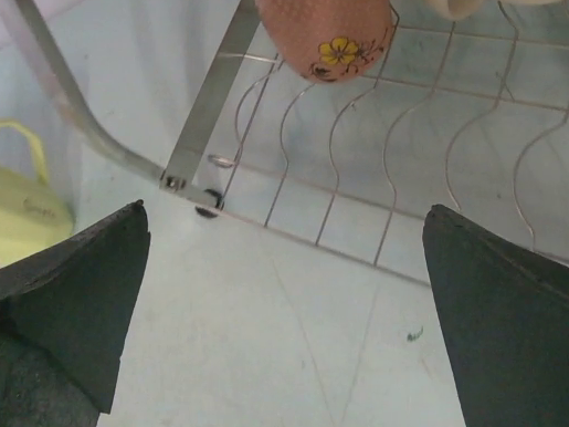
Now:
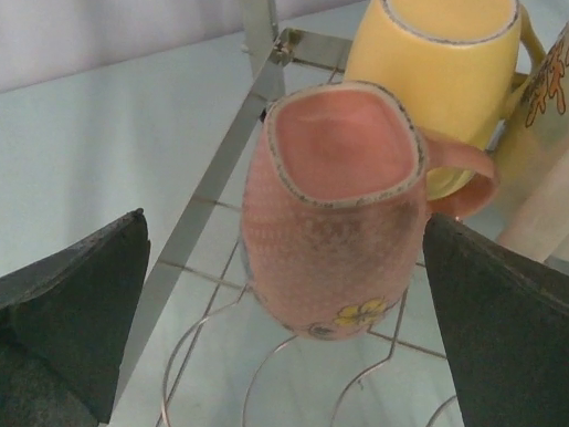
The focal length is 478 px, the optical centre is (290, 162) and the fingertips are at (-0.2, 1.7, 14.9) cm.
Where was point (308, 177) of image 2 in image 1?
out of view
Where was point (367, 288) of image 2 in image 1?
[326, 26]
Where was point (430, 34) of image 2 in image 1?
out of view
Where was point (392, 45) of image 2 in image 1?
out of view
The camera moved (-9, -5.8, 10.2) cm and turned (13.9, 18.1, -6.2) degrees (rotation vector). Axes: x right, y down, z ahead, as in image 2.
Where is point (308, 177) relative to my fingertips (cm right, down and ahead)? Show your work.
In image 1: out of view, so can't triangulate
Depth by eye ~ 15.2 cm
Right of the camera = (x - centre x) * depth / focal length = (308 - 290) * 15.2 / 478 = 0.6 cm
Down from the camera = (y - centre y) * depth / focal length = (177 - 162) * 15.2 / 478 = 0.5 cm
Offset = (right, down, depth) - fingertips = (0.6, 0.5, 15.2) - (-0.2, 1.7, 14.9) = (0.8, -1.2, 0.3) cm
Is that point where the fingertips would close? maybe
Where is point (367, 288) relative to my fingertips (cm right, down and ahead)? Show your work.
In image 1: (326, 26)
Lens distortion: small
With the camera's turn undone = (326, 26) rotated by (-13.9, -18.1, 6.2) degrees = (182, 141)
Shift in x = 182 - 367 = -185 px
Pixels from centre = 182 - 290 = -108 px
Depth = (focal length * move right - pixels from centre * move ahead) / shift = (478 * (-9) - (-108) * 10.2) / (-185) = (-4302 - (-1101.6)) / (-185) = -3200.4 / (-185) = 17.3 cm
Right of the camera = (x - centre x) * depth / focal length = (367 - 290) * 17.3 / 478 = 2.8 cm
Down from the camera = (y - centre y) * depth / focal length = (288 - 162) * 17.3 / 478 = 4.6 cm
Offset = (right, down, depth) - fingertips = (2.8, 4.6, 17.3) - (-0.2, 1.7, 14.9) = (3.0, 2.9, 2.4) cm
Is that point where the fingertips would close? no
